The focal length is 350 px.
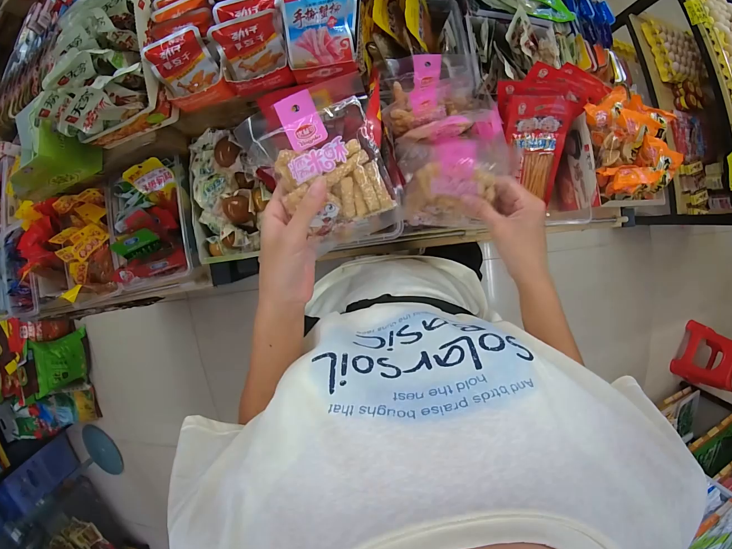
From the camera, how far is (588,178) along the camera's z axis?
1.459 feet

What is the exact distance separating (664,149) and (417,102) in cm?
40.9

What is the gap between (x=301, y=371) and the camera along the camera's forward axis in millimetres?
273

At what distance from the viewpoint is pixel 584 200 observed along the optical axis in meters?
0.47

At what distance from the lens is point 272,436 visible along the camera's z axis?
0.749ft

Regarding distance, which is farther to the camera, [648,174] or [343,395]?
[648,174]

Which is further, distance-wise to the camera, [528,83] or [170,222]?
[170,222]

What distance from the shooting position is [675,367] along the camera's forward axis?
1.52m

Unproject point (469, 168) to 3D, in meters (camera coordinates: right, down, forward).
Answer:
(0.104, -0.109, 0.330)

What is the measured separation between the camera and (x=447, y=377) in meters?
0.24

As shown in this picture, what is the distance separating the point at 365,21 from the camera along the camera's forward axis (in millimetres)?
409

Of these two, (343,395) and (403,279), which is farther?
(403,279)

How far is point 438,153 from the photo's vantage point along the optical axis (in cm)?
33.6

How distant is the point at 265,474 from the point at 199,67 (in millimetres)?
400

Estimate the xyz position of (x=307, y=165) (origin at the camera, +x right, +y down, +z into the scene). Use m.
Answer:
(-0.055, -0.098, 0.299)

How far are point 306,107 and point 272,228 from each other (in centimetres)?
11.9

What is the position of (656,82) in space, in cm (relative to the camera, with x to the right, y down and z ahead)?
(117.3, -81.8, 86.6)

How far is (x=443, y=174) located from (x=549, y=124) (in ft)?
0.71

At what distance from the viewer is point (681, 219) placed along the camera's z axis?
941 millimetres

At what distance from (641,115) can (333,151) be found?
0.46 meters

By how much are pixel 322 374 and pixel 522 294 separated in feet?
0.81
